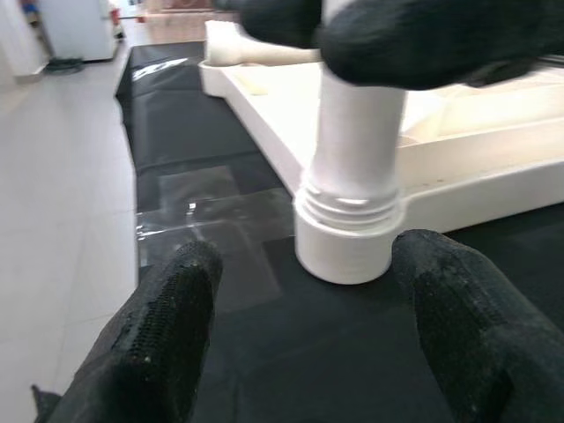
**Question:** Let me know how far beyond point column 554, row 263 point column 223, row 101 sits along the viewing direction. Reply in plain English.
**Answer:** Close to 24 cm.

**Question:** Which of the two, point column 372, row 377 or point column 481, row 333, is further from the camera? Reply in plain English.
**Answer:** Point column 372, row 377, I'd say.

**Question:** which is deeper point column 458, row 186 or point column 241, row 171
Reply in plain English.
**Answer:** Point column 241, row 171 is further.

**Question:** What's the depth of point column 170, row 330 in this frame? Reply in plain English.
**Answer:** The camera is 7 cm from point column 170, row 330.

